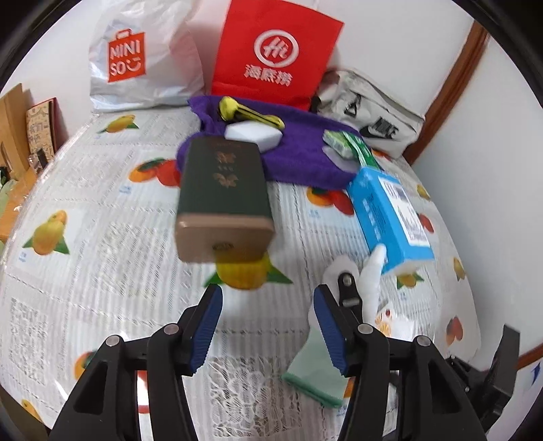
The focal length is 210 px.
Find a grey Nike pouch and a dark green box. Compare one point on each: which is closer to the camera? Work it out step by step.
Grey Nike pouch: at (373, 119), depth ~ 40.9 cm
Dark green box: at (224, 190), depth ~ 16.7 cm
Depths: 16.7 < 40.9
Answer: dark green box
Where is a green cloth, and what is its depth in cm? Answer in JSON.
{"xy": [312, 370], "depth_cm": 15.6}
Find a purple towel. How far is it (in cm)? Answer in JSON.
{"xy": [298, 153], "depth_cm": 33.8}
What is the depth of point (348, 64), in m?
0.40
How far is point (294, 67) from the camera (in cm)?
32.4
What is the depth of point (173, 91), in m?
0.30
